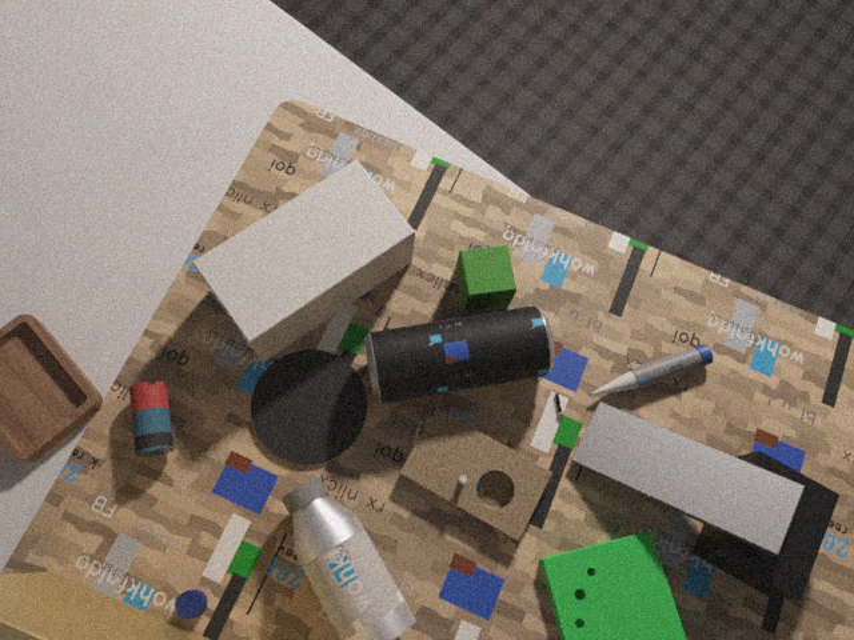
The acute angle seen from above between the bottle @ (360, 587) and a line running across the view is 58 deg.
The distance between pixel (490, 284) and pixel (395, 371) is 0.101 m.
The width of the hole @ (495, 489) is 0.028 m.
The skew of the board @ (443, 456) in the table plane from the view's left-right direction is 29 deg.
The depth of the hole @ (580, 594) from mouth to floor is 0.010 m.
